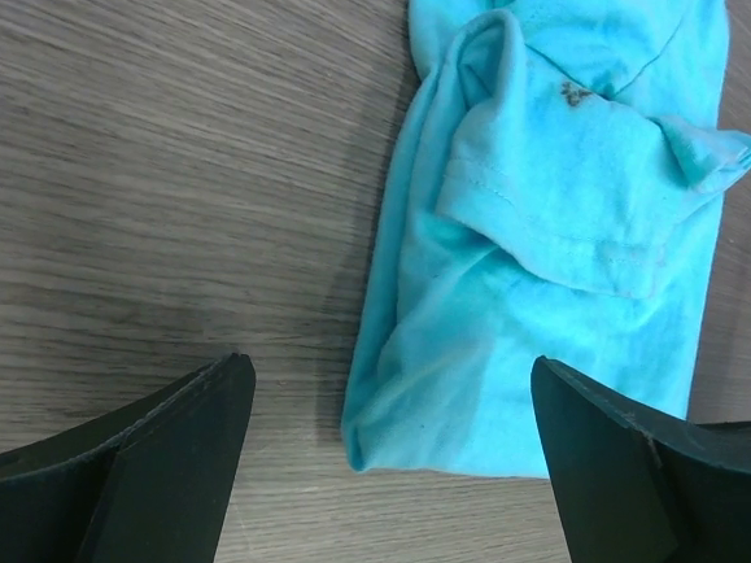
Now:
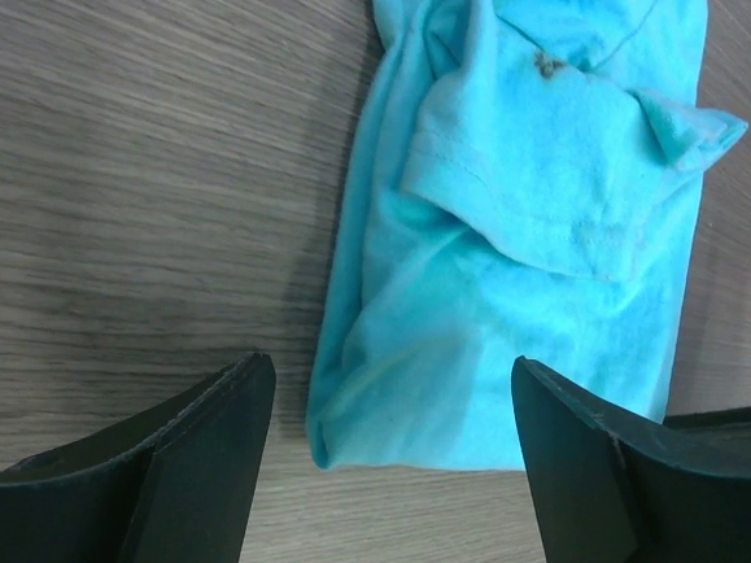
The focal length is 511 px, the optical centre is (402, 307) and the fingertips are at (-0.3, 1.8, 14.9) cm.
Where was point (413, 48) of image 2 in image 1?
[447, 79]
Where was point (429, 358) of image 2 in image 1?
[459, 368]
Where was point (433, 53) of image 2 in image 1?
[467, 84]
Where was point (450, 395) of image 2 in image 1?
[478, 403]
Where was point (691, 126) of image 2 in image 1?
[712, 151]
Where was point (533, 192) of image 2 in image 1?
[559, 213]
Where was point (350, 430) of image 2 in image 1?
[384, 435]
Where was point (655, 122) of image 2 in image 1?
[676, 148]
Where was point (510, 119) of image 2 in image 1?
[538, 145]
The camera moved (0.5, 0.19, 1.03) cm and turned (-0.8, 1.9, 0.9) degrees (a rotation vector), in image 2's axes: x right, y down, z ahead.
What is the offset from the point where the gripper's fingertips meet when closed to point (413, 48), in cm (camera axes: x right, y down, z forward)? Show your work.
Match in image 1: (447, 79)
Lens distortion: small
Corrected for the turn = (447, 79) rotated by (0.8, -1.9, -0.9) degrees = (427, 70)
Shift in y = 70 − 48 = 22 px
Pixels from centre = 70 − 307 = -237 px
Depth = (focal length × move down − pixels from centre × move ahead) ÷ shift = (511 × 0.19 − (-237) × 1.03) ÷ 22 = (97.09 − (-244.11)) ÷ 22 = 341.2 ÷ 22 = 15.5 cm
Right of the camera = (x − centre x) × depth ÷ focal length = (413 − 402) × 15.5 ÷ 511 = 0.3 cm
Down from the camera = (y − centre y) × depth ÷ focal length = (48 − 307) × 15.5 ÷ 511 = -7.9 cm
From the fingertips = (right, down, depth) − fingertips = (0.3, -7.9, 15.5) − (-0.3, 1.8, 14.9) = (0.6, -9.7, 0.6) cm
Is that point where the fingertips would close? no
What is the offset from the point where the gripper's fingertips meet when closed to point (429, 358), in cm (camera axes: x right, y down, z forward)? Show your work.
Match in image 1: (459, 368)
Lens distortion: small
Corrected for the turn = (459, 368) rotated by (0.8, -1.9, -0.9) degrees = (443, 360)
Shift in x = 443 − 429 = 14 px
Pixels from centre = 443 − 402 = 41 px
Depth = (focal length × move right − pixels from centre × move ahead) ÷ shift = (511 × 0.5 − 41 × 1.03) ÷ 14 = (255.5 − 42.23) ÷ 14 = 213.27 ÷ 14 = 15.2 cm
Right of the camera = (x − centre x) × depth ÷ focal length = (429 − 402) × 15.2 ÷ 511 = 0.8 cm
Down from the camera = (y − centre y) × depth ÷ focal length = (358 − 307) × 15.2 ÷ 511 = 1.5 cm
From the fingertips = (right, down, depth) − fingertips = (0.8, 1.5, 15.2) − (-0.3, 1.8, 14.9) = (1.1, -0.3, 0.3) cm
Is that point where the fingertips would close? yes
